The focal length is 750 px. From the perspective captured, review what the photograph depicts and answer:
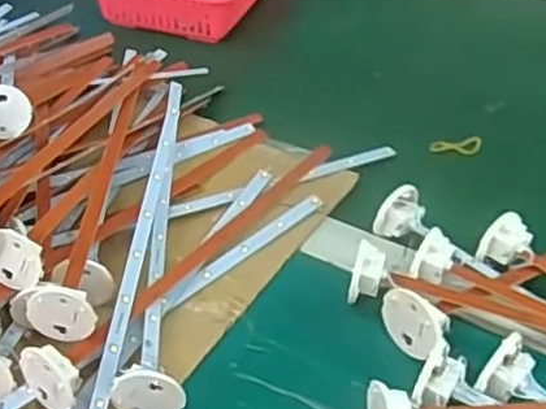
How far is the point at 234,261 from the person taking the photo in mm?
497

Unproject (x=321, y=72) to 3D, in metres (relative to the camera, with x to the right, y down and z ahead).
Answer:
(0.040, -0.121, 0.704)

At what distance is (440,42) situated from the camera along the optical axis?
0.742 meters

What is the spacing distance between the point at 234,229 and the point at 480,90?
27.9 cm

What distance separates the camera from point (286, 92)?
0.672 metres

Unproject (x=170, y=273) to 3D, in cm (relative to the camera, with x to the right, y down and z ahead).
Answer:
(-6.5, 4.3, 47.1)

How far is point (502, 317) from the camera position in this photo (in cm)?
47.1

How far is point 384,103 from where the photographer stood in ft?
2.185

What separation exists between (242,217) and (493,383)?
18.0 cm

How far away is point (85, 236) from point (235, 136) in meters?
0.190

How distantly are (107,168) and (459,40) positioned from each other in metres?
0.382

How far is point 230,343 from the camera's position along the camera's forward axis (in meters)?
0.456

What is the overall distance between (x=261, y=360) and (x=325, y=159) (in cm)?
18.8

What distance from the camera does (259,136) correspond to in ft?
2.006

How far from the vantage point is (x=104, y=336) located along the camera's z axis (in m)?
0.420

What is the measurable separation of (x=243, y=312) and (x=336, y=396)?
0.071m

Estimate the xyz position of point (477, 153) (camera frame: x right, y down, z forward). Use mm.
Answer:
(145, -40, 615)

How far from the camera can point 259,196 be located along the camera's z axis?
53.9 cm
